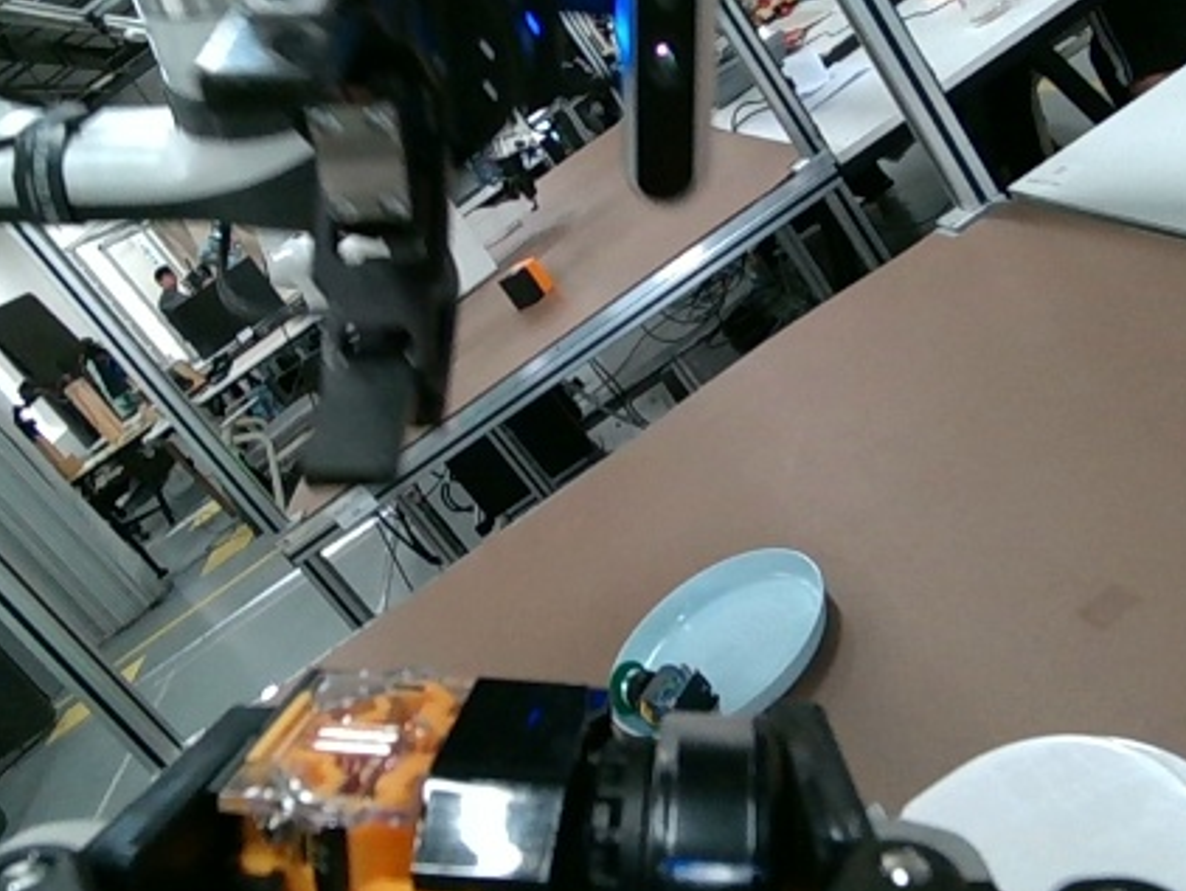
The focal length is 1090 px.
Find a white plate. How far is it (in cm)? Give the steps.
Pixel: (748, 622)
Endpoints: (706, 677), (764, 548)
Size in the image = √((764 - 706)² + (677 - 548)²) = 141 px
True size ≈ 10.9 cm
Distance from the camera = focal length × true size / size in the image = 1090 × 10.9 / 141 = 84.3 cm
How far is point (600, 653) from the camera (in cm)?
91.1
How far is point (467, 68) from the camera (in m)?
0.287
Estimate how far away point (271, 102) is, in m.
0.257
